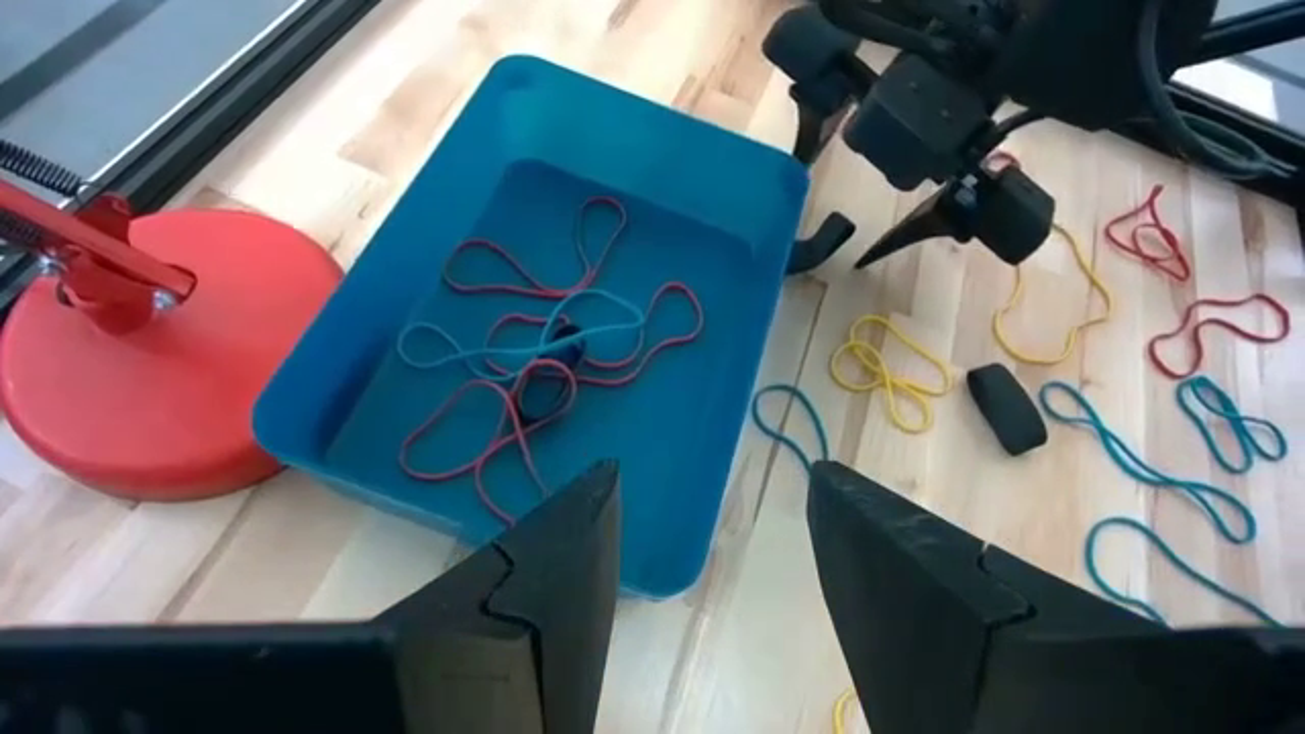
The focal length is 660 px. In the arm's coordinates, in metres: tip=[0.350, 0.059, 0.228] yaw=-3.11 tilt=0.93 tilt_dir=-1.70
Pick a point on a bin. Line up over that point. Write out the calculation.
Bin: at (441, 306)
Where the gripper would land: (581, 675)
Offset right in the image ≈ -0.090 m
Offset up in the image ≈ 0.183 m
Image right, in the arm's axes = (cos(yaw), sin(yaw)) = (cos(-3.11), sin(-3.11)) = (-1.000, -0.032)
Image up, in the arm's axes = (-sin(yaw), cos(yaw)) = (0.032, -1.000)
Move = offset right · image right + offset up · image up = -0.090 · (-1.000, -0.032) + 0.183 · (0.032, -1.000) = (0.096, -0.180) m
New position = tip + move = (0.350, 0.059) + (0.096, -0.180) = (0.446, -0.121) m
Length of the move = √(0.096² + (-0.180)²) = 0.204 m
Already lined up (within 0.02 m)? 0.204 ≥ 0.02, so no
